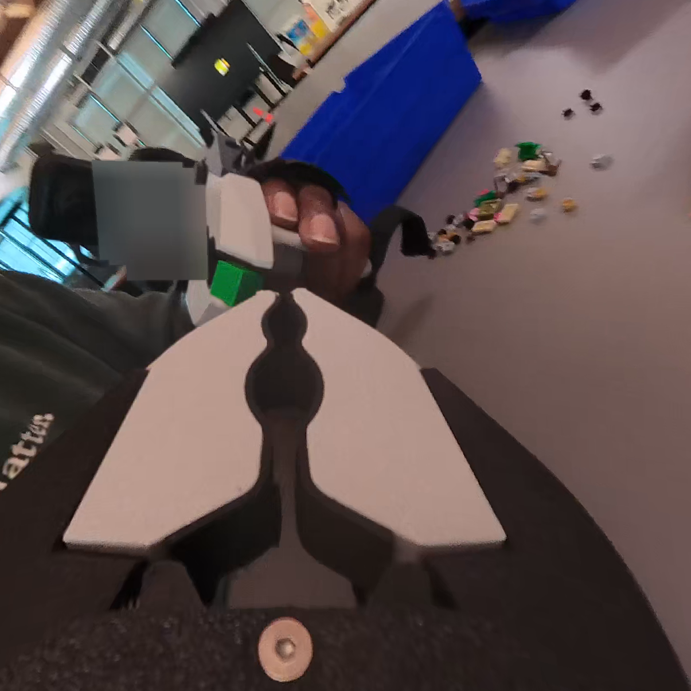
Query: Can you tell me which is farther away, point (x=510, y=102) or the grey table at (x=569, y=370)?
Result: point (x=510, y=102)
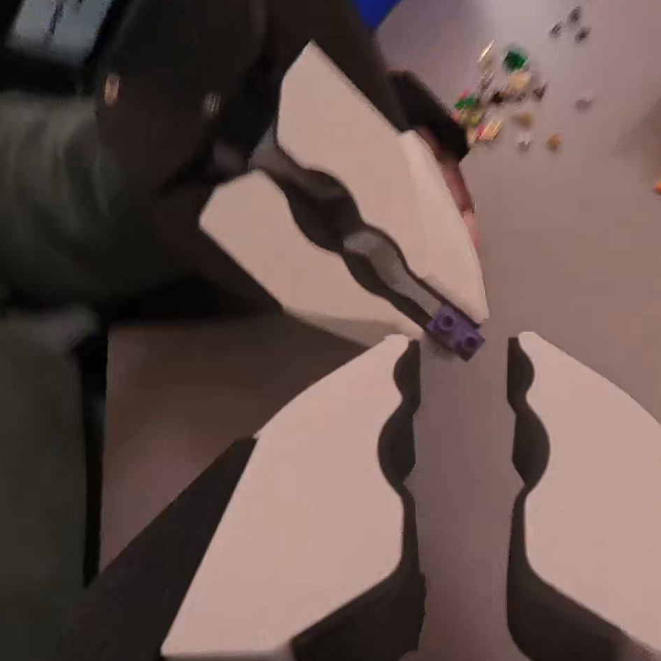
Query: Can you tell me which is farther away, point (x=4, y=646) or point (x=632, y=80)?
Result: point (x=632, y=80)
